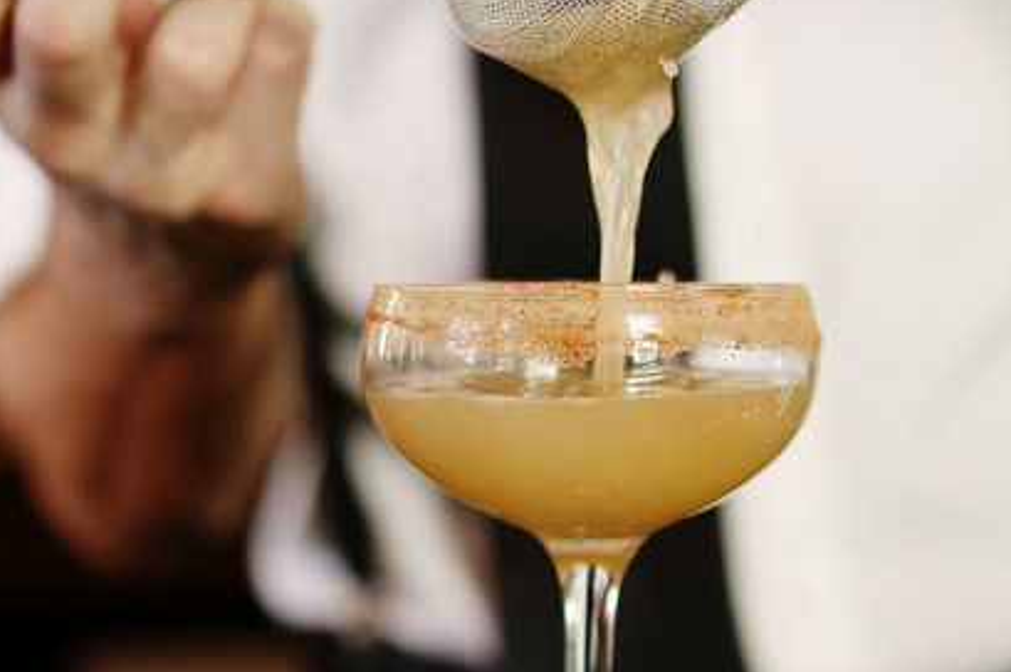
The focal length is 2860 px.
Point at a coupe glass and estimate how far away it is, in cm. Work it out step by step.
Pixel: (587, 426)
Edges: (379, 426), (799, 421)
Span in the image = sqrt((799 - 379)**2 + (426 - 421)**2) = 420 px
Real span ~ 9.0 cm
Depth = focal length * real span / span in the image = 2860 * 9.0 / 420 = 61.3 cm
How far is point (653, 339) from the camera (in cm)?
59.7
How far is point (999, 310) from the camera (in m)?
0.862
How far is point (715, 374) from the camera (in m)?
0.606
